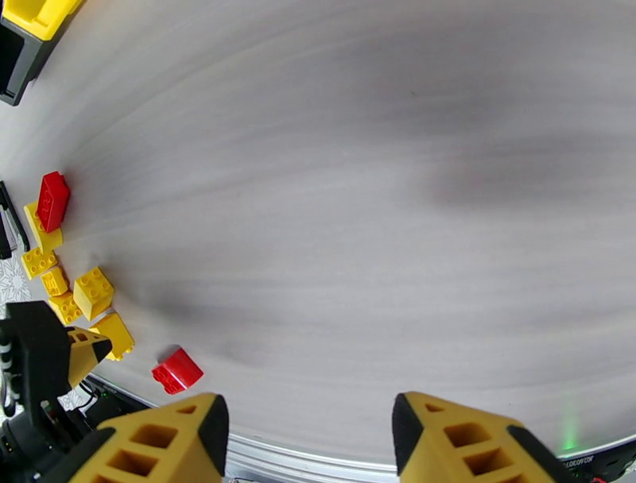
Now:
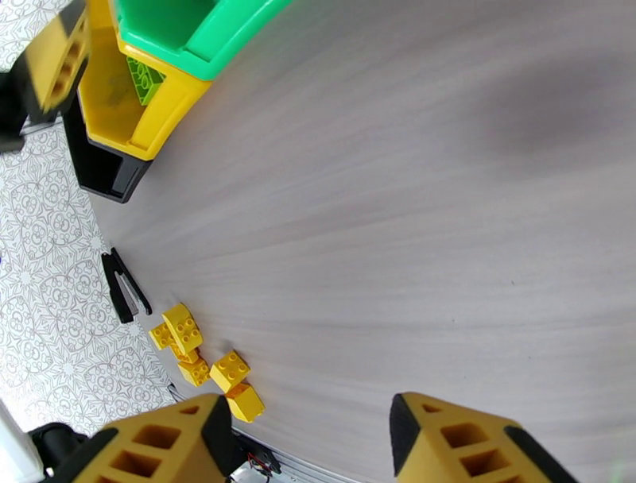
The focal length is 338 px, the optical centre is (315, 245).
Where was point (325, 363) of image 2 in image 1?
[189, 252]
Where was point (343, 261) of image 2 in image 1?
[213, 97]
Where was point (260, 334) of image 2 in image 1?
[121, 230]
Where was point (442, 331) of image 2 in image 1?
[329, 168]
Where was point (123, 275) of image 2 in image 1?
[8, 210]
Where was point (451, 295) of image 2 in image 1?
[338, 113]
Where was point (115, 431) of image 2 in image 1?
on the gripper
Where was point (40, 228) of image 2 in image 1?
out of view
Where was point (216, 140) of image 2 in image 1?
[112, 10]
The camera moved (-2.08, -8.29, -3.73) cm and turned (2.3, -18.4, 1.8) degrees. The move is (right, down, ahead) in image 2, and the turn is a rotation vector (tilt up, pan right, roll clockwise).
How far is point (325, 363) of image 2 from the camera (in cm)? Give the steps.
Match in image 1: (189, 252)
Lens distortion: too large to triangulate
Depth by eye ≈ 26.7 cm
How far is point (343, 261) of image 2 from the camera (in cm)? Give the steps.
Match in image 1: (213, 97)
Lens distortion: too large to triangulate
Depth by eye ≈ 21.3 cm
